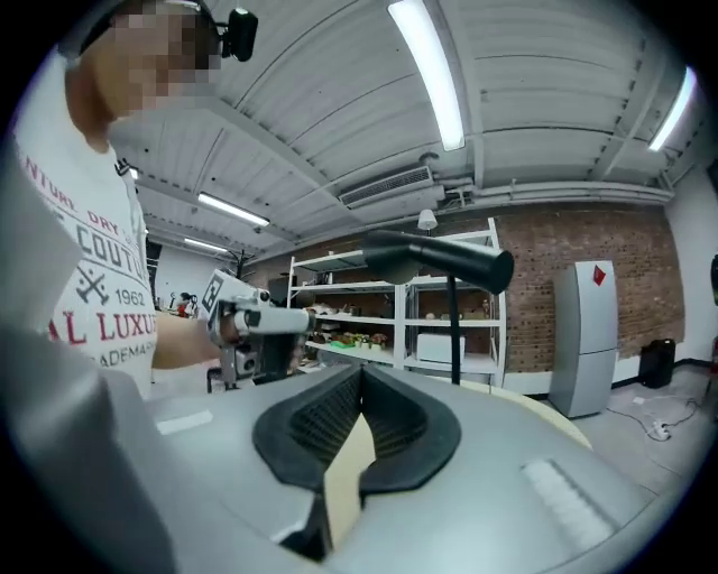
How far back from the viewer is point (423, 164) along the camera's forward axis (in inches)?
71.21

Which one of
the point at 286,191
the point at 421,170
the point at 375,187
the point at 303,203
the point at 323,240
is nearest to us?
the point at 421,170

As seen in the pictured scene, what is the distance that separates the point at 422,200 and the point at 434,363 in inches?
77.99

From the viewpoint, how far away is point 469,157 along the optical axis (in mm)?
1548

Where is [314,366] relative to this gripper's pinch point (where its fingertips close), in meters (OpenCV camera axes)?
(-0.786, 1.332, 2.450)

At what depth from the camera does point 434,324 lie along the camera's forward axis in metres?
1.531

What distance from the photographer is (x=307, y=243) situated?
3.710 m

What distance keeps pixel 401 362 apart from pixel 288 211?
3176 mm

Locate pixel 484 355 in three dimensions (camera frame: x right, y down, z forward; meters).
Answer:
(1.388, 0.847, 1.598)

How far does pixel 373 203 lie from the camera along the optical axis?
7.379ft

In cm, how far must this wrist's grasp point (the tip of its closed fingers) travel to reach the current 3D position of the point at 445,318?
166.3

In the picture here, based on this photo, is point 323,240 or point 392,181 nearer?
point 392,181

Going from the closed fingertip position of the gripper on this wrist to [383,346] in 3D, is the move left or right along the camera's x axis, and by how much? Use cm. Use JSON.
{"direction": "right", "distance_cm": 27.5}

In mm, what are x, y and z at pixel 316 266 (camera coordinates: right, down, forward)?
(-805, -281, 2893)

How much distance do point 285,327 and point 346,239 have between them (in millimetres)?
3148

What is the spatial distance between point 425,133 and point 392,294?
2039mm

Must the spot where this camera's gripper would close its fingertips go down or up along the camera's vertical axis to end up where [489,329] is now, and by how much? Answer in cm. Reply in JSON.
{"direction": "down", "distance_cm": 52.6}

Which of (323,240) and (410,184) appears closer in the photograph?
(410,184)

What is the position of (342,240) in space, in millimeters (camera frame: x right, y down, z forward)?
(-393, -820, 3234)

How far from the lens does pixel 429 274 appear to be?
7.458 feet

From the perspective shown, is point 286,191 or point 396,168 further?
point 286,191

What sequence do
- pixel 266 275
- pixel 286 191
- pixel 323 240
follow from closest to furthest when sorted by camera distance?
1. pixel 286 191
2. pixel 323 240
3. pixel 266 275

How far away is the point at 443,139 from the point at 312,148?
1440mm

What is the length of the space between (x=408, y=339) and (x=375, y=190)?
6.472ft

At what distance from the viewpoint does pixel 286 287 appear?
3254mm

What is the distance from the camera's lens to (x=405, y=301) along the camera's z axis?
192.4 centimetres

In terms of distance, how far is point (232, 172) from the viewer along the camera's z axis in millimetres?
1807
